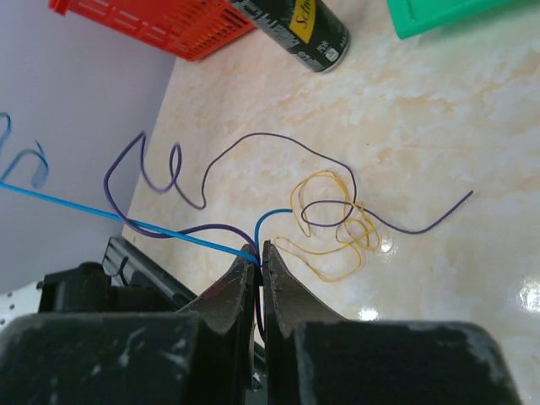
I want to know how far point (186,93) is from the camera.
Maybe 643 millimeters.
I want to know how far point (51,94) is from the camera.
Maybe 643 millimeters.
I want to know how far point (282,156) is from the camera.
Maybe 386 millimeters.
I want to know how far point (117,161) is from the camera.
Maybe 724 millimeters.
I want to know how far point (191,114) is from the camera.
Maybe 602 millimeters.
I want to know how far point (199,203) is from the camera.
Maybe 503 millimeters.
